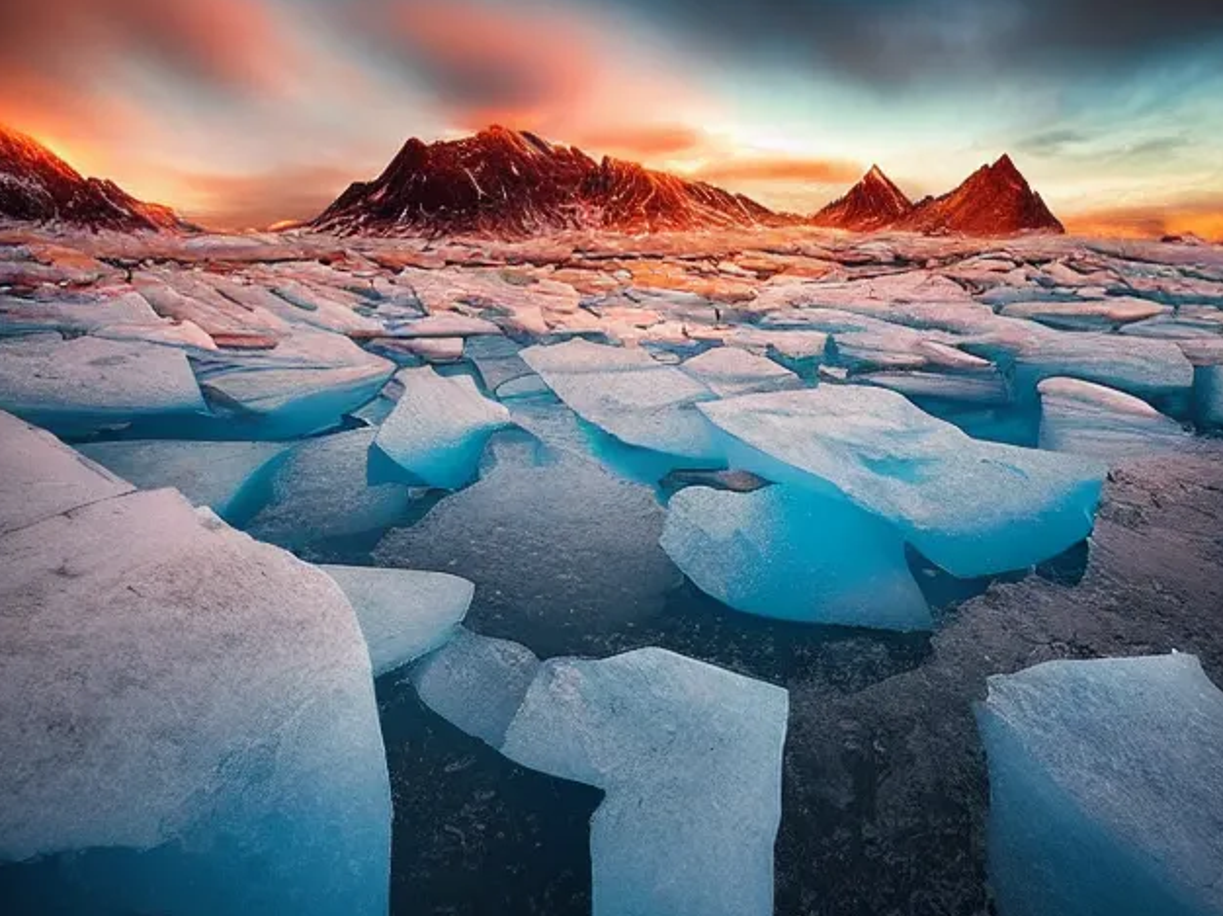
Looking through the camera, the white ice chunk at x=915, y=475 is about 2.67 metres away.
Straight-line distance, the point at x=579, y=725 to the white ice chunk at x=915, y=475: 1.59 metres.
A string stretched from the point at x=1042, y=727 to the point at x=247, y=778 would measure 1.72 metres.
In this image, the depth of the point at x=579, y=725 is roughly 1.70 metres.
